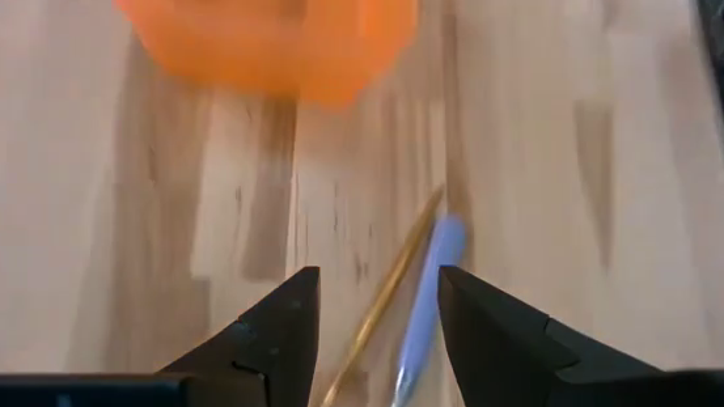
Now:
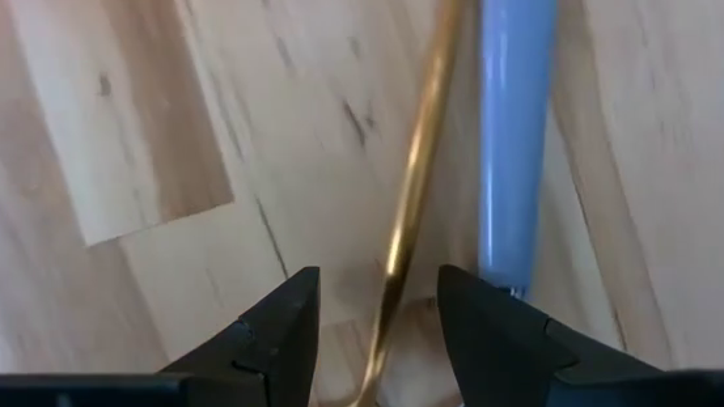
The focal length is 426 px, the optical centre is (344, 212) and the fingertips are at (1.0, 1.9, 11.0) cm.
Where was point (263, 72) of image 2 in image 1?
[322, 225]
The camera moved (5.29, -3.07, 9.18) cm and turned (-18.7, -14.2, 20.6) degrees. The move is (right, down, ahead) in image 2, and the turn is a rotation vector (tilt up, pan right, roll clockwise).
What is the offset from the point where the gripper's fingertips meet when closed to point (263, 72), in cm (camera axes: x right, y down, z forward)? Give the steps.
In image 1: (322, 225)
Lens distortion: small
With the camera's turn undone = (322, 225) rotated by (18.7, 14.2, -20.6) degrees = (409, 71)
Shift in x = 409 - 263 = 146 px
Pixels from centre = 409 - 344 = 65 px
Depth = (focal length * move right - pixels from centre * move ahead) / shift = (426 * 5.29 - 65 * 9.18) / 146 = (2253.54 - 596.7) / 146 = 1656.84 / 146 = 11.3 cm
Right of the camera = (x - centre x) * depth / focal length = (263 - 344) * 11.3 / 426 = -2.1 cm
Down from the camera = (y - centre y) * depth / focal length = (72 - 212) * 11.3 / 426 = -3.7 cm
From the fingertips = (right, down, depth) - fingertips = (-2.1, -3.7, 11.3) - (1.0, 1.9, 11.0) = (-3.1, -5.6, 0.3) cm
Would the fingertips close on that exact spot? no
